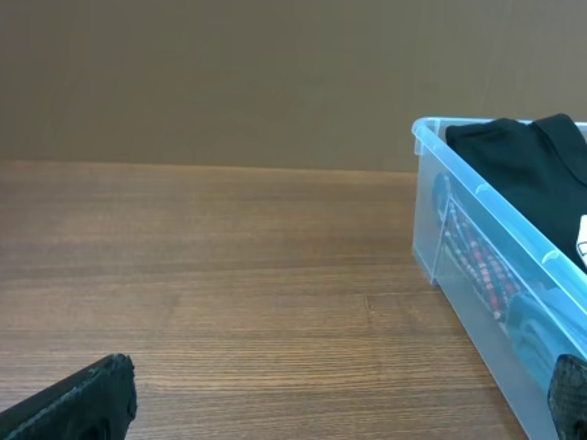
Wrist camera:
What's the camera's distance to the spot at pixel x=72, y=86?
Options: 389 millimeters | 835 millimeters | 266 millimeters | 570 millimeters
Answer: 570 millimeters
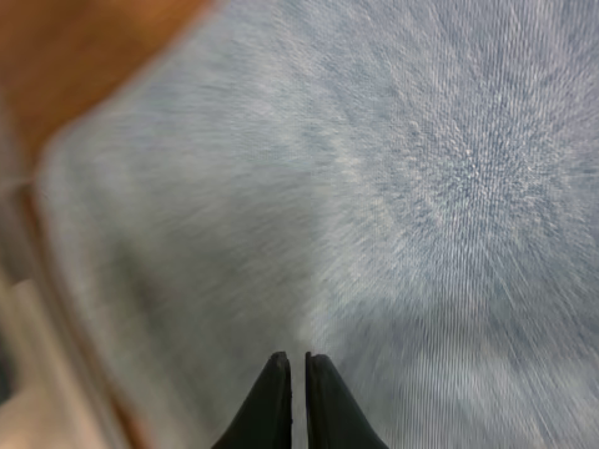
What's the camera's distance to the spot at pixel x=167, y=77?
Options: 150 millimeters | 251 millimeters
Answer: 150 millimeters
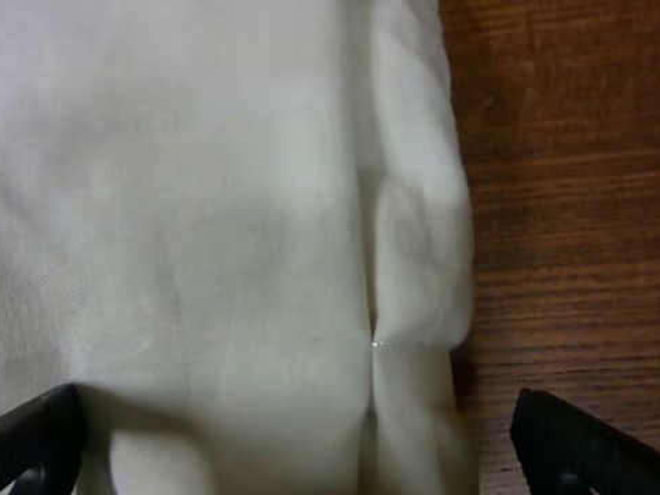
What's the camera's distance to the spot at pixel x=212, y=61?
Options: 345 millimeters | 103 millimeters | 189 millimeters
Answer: 103 millimeters
